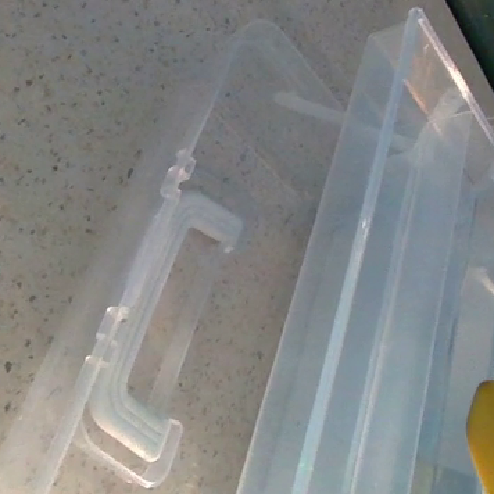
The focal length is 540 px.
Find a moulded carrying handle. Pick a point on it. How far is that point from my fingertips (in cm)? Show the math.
Where the fingertips would meet: pixel (197, 408), depth ≈ 9.3 cm
Moulded carrying handle: pixel (132, 422), depth ≈ 24.9 cm
Ahead = object depth - fingertip depth = 24.9 - 9.3 = 15.6 cm
Right of the fingertips ≈ -2.8 cm
Down from the fingertips ≈ 6.4 cm
Distance = sqrt(ahead^2 + right^2 + down^2) = sqrt(15.6^2 + (-2.8)^2 + 6.4^2) = 17.1 cm
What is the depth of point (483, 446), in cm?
8.9
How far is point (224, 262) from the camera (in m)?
0.306
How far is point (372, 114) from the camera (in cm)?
19.3
